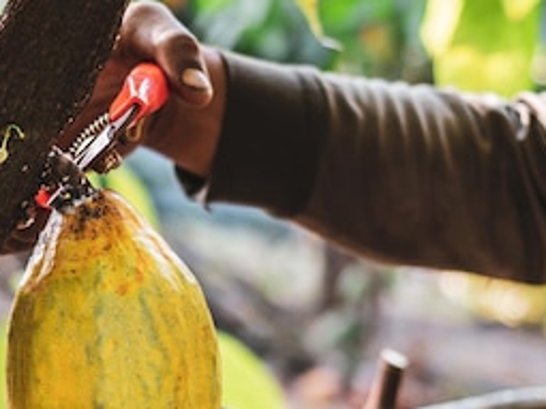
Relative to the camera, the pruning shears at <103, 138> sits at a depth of 101.4 centimeters.
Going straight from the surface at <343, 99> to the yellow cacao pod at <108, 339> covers 57.0 centimeters.
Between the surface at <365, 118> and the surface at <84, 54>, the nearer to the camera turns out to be the surface at <84, 54>.
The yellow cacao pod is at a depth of 90.7 centimeters.
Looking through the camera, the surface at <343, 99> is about 142.5 centimeters away.
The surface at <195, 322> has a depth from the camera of 92.8 centimeters.
